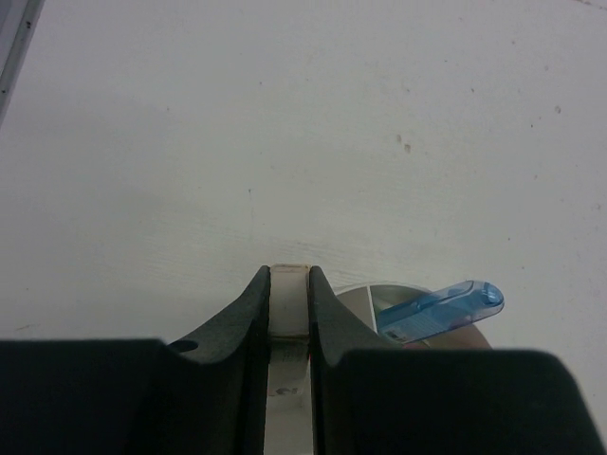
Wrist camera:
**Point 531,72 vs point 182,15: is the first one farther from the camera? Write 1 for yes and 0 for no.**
1

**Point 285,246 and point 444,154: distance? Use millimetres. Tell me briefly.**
Somewhere around 168 mm.

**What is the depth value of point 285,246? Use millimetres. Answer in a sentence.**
I'd say 283 mm.

